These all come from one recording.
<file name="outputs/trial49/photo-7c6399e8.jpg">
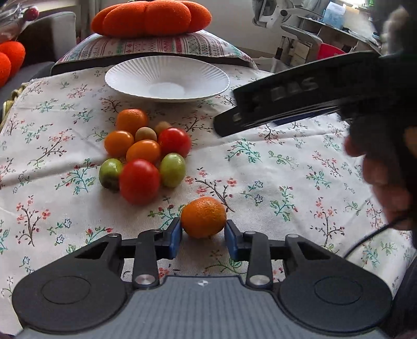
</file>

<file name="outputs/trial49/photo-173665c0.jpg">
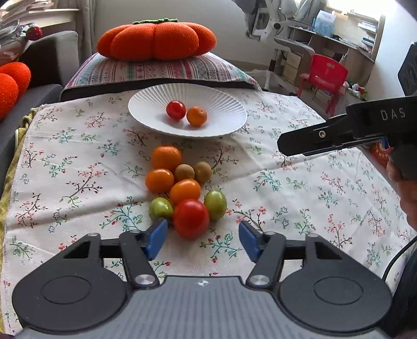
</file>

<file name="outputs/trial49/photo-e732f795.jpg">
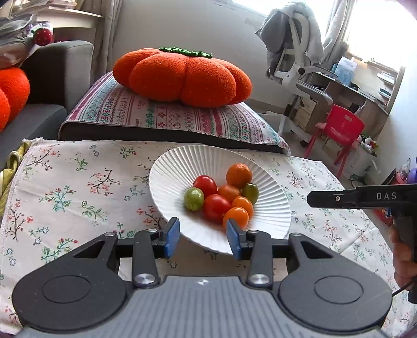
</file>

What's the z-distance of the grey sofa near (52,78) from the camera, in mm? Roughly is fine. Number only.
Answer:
336
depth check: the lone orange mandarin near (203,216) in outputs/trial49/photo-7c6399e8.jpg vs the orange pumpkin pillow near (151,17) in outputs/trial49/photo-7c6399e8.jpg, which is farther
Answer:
orange pumpkin pillow
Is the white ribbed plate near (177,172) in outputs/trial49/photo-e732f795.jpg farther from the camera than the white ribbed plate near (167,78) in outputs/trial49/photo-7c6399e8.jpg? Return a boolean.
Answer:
False
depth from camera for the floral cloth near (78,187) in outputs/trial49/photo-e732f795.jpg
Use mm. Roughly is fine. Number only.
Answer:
245
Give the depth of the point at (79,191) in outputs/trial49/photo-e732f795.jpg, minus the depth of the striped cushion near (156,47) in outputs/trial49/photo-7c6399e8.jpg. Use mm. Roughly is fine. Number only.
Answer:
-153
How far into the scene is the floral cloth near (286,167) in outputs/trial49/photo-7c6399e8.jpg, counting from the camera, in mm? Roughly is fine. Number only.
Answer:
241
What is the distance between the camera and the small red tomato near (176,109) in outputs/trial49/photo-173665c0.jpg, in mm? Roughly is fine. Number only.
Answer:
329
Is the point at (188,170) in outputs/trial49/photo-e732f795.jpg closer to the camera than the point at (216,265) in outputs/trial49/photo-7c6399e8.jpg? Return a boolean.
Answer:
False
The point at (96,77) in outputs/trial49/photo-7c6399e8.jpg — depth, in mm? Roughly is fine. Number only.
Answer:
336
